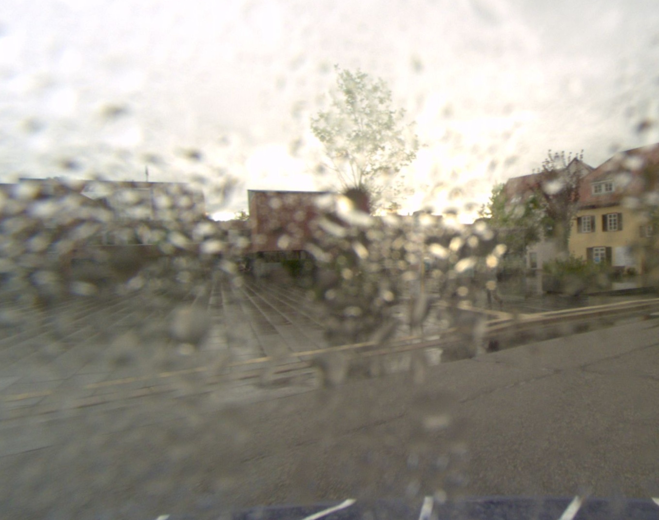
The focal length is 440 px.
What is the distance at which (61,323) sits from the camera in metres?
15.1

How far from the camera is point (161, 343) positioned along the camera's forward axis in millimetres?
10933

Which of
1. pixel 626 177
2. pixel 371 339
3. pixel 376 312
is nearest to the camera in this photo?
pixel 371 339

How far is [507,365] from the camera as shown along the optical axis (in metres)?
7.62

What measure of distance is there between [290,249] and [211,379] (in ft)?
151

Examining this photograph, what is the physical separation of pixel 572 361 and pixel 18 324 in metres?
15.4

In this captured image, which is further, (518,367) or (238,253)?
(238,253)

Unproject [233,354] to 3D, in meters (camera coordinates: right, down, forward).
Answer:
(-1.75, 1.89, 9.45)

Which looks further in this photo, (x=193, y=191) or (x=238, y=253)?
(x=193, y=191)

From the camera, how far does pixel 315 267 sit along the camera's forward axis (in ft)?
171

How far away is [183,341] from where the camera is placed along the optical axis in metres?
11.1

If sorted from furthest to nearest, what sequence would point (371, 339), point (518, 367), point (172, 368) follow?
point (371, 339), point (172, 368), point (518, 367)

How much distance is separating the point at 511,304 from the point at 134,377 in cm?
1372

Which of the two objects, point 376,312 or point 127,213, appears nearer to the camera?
point 376,312

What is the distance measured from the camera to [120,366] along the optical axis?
886cm

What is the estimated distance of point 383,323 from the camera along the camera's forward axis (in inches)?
491

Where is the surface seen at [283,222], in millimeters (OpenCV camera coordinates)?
(-4496, -4277, 53466)

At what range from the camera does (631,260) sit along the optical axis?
3372 cm

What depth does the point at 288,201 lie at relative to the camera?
53588mm

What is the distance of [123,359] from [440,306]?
10.0 metres

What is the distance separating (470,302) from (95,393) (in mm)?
12327

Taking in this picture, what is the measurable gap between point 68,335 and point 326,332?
6.37 m

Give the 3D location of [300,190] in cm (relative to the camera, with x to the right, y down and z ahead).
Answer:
(-324, -987, 6674)
